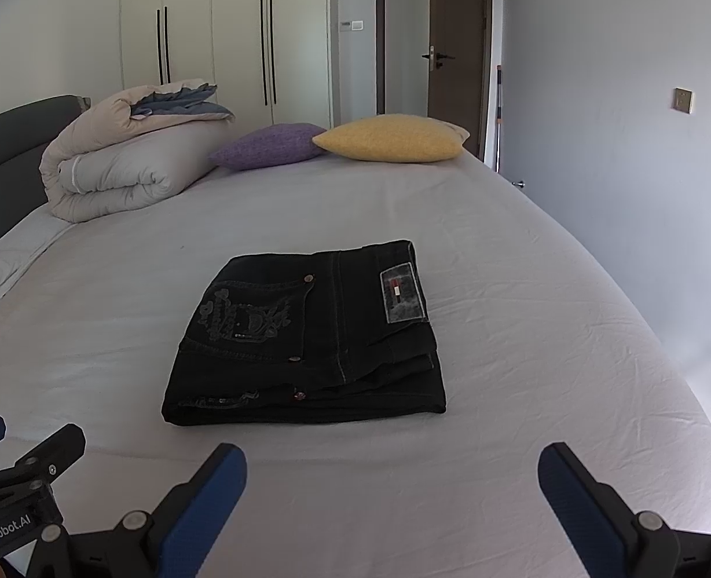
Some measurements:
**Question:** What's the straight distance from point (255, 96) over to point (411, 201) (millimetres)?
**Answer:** Estimated: 2375 millimetres.

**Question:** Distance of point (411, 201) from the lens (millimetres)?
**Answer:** I'd estimate 796 millimetres.

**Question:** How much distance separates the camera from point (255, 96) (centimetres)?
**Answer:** I'd say 249.3 centimetres.

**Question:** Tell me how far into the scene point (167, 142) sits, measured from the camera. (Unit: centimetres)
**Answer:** Its depth is about 109.7 centimetres.

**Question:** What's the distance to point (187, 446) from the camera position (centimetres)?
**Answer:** It's roughly 31.3 centimetres from the lens.

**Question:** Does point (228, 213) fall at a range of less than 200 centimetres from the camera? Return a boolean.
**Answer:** True

